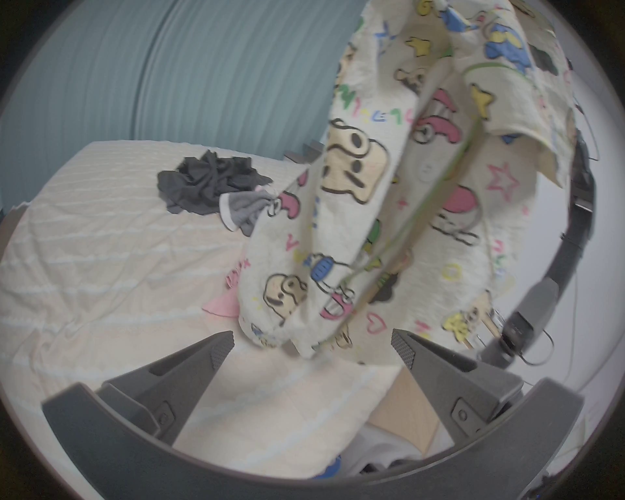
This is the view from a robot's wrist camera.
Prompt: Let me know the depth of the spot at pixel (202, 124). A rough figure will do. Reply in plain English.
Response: The spot at pixel (202, 124) lies at roughly 94 cm from the camera.

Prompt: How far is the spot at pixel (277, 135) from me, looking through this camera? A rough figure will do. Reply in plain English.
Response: The camera sees the spot at pixel (277, 135) at a depth of 140 cm.

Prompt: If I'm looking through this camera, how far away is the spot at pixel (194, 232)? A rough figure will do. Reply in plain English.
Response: The spot at pixel (194, 232) has a depth from the camera of 35 cm.

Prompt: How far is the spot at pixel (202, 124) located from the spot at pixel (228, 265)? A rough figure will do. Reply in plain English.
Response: The direct distance between the spot at pixel (202, 124) and the spot at pixel (228, 265) works out to 132 cm.

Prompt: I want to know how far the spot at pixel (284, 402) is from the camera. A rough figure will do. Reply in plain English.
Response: The estimated depth of the spot at pixel (284, 402) from the camera is 19 cm.

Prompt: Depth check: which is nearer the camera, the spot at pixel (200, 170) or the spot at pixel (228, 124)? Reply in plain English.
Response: Depth-wise, of the spot at pixel (200, 170) and the spot at pixel (228, 124), the nearer is the spot at pixel (200, 170).

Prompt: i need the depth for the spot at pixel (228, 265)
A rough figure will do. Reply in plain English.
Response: The scene depth at the spot at pixel (228, 265) is 33 cm.

